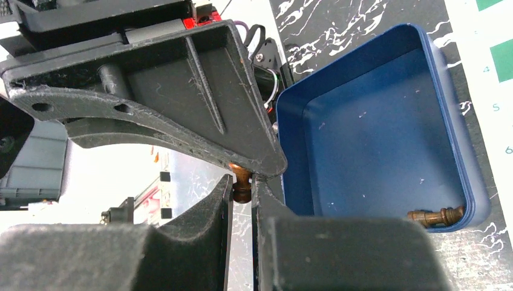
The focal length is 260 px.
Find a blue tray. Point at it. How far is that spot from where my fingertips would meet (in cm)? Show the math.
Where the fingertips would meet: at (243, 179), depth ≈ 14.9 cm
Blue tray: at (374, 139), depth ≈ 30.1 cm
Ahead = object depth − fingertip depth = 30.1 − 14.9 = 15.2 cm
Right of the fingertips ≈ 14.3 cm
Down from the fingertips ≈ -2.7 cm
Total distance = √(ahead² + right² + down²) = √(15.2² + 14.3² + (-2.7)²) = 21.0 cm
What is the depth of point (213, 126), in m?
0.13
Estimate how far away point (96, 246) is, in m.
0.03
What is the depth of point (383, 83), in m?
0.30
